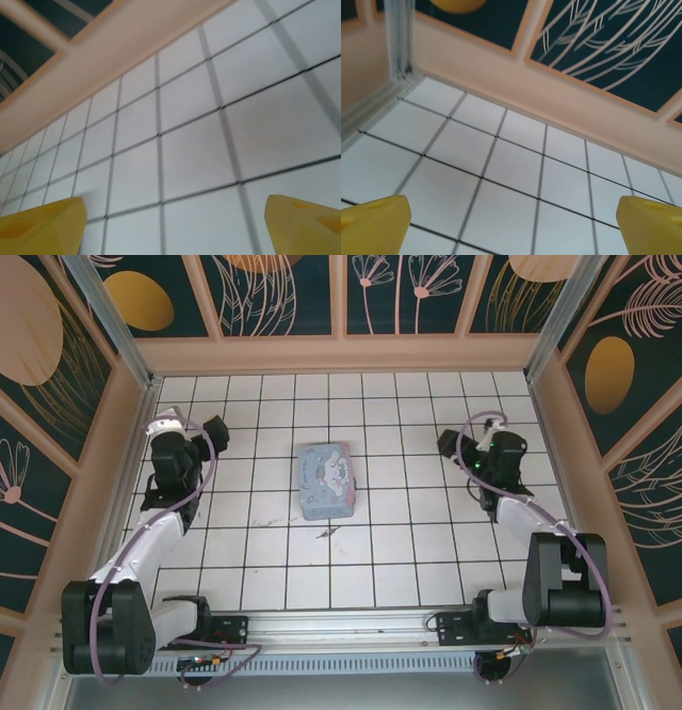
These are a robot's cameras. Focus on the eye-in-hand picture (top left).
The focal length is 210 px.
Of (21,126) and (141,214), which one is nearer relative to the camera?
(141,214)

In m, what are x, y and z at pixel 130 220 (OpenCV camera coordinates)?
(-0.053, 0.120, 0.275)

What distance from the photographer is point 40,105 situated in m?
0.587

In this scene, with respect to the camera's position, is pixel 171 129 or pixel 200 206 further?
pixel 171 129

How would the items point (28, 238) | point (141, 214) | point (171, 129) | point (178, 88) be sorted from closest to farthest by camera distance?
point (28, 238)
point (141, 214)
point (171, 129)
point (178, 88)

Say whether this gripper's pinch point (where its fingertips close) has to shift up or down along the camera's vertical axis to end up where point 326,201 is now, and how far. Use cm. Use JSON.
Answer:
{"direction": "down", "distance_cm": 2.3}

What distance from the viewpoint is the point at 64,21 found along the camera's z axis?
0.403 metres

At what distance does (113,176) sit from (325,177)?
10.77 inches

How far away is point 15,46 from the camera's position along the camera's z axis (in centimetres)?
44.0

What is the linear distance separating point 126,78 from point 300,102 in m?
0.343

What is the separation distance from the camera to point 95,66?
48.8 cm

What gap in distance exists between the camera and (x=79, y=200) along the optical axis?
0.089 meters

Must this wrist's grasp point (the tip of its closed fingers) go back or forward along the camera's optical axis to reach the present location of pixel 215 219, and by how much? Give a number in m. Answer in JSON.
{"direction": "forward", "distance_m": 0.119}

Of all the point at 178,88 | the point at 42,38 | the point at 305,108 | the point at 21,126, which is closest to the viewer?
the point at 305,108

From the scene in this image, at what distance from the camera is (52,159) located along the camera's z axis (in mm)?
489

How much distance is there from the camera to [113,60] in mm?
478

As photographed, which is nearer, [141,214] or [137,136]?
[141,214]

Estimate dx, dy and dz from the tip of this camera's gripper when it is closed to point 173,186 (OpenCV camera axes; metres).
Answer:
(0.002, 0.036, 0.166)

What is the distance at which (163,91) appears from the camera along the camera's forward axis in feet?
1.177

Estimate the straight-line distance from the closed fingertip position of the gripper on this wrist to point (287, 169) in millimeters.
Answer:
147

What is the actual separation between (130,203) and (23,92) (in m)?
0.464

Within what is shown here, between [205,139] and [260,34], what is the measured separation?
0.550 feet

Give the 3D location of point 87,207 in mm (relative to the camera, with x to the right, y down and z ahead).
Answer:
(-133, 126, 337)

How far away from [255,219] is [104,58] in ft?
1.431

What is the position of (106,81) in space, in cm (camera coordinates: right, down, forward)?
(-15.5, -11.8, 50.7)

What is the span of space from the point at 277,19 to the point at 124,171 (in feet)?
1.009

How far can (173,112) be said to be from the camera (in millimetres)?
319
